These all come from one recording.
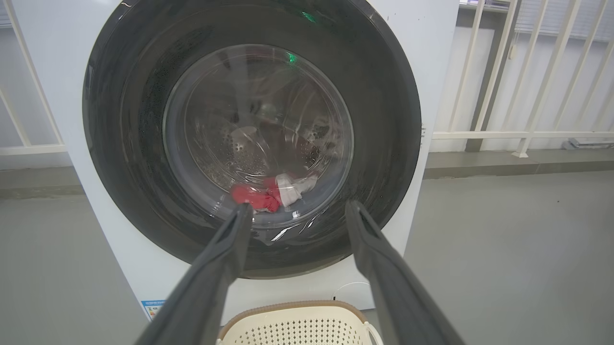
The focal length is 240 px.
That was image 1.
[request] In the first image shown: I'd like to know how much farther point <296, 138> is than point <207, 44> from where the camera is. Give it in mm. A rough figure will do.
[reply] 146 millimeters.
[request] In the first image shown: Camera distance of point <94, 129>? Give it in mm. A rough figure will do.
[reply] 299 millimeters.
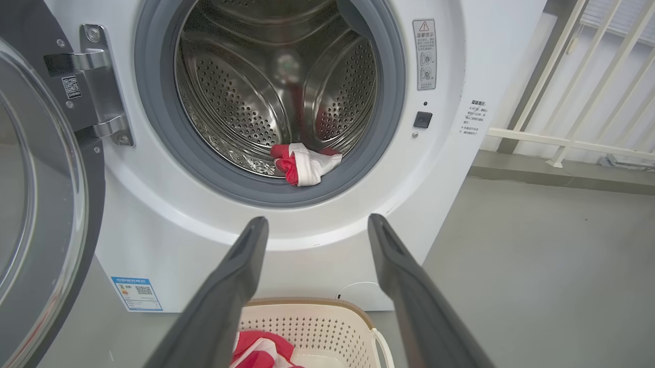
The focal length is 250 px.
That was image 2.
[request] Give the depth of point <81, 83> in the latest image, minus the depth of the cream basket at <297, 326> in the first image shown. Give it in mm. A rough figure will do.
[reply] -254 millimeters.
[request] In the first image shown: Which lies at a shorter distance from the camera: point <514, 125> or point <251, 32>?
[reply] Point <251, 32>.
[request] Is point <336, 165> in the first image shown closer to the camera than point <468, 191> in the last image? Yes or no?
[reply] Yes.
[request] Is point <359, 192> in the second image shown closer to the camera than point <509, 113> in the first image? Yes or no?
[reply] Yes.
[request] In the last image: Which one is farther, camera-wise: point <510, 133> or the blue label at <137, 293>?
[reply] Point <510, 133>.
